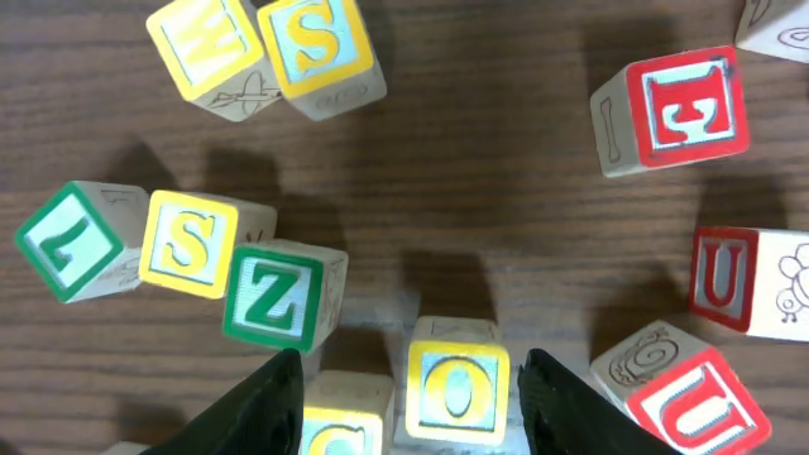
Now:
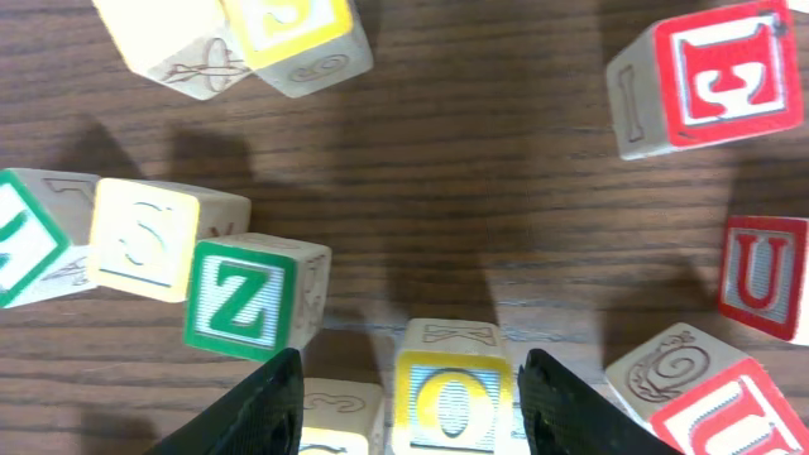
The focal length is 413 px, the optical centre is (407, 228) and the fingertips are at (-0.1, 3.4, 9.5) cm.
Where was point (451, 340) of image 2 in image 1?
[456, 333]
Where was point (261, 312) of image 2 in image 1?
[291, 307]
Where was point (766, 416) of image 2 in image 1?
[726, 397]
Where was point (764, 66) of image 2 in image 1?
[717, 101]
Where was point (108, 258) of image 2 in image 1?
[157, 259]
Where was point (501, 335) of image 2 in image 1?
[499, 331]
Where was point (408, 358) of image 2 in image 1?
[419, 347]
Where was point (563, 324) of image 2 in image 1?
[554, 322]
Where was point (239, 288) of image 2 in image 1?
[272, 286]
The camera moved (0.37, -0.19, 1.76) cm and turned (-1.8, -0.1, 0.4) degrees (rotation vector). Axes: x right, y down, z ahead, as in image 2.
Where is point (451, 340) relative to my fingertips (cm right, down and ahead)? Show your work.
Match in image 1: (456, 333)
Lens distortion: small
Corrected for the turn = (456, 333) rotated by (1.8, 0.1, -0.4) degrees = (457, 319)
Parallax in y = 319 - 340 = -21 px
Pixels from centre = 319 - 228 = 91 px
Depth = (focal length * move down - pixels from centre * move ahead) / parallax = (413 * (-0.19) - 91 * 1.76) / (-21) = (-78.47 - 160.16) / (-21) = -238.63 / (-21) = 11.4 cm
Right of the camera = (x - centre x) * depth / focal length = (451 - 407) * 11.4 / 413 = 1.2 cm
Down from the camera = (y - centre y) * depth / focal length = (340 - 228) * 11.4 / 413 = 3.1 cm
From the fingertips = (right, down, depth) - fingertips = (1.2, 3.1, 11.4) - (-0.1, 3.4, 9.5) = (1.3, -0.3, 1.9) cm
If I closed now, would that point be between the fingertips? no
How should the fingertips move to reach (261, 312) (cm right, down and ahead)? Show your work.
Match in image 1: (291, 307)
Lens distortion: small
Corrected for the turn = (291, 307) rotated by (1.8, 0.1, -0.4) degrees = (293, 294)
Parallax in x = 293 - 261 = 32 px
Pixels from centre = 293 - 407 = -114 px
Depth = (focal length * move right - pixels from centre * move ahead) / parallax = (413 * 0.37 - (-114) * 1.76) / 32 = (152.81 - (-200.64)) / 32 = 353.45 / 32 = 11.0 cm
Right of the camera = (x - centre x) * depth / focal length = (261 - 407) * 11.0 / 413 = -3.9 cm
Down from the camera = (y - centre y) * depth / focal length = (312 - 228) * 11.0 / 413 = 2.2 cm
From the fingertips = (right, down, depth) - fingertips = (-3.9, 2.2, 11.0) - (-0.1, 3.4, 9.5) = (-3.8, -1.2, 1.5) cm
If I closed now, would that point be between the fingertips? no
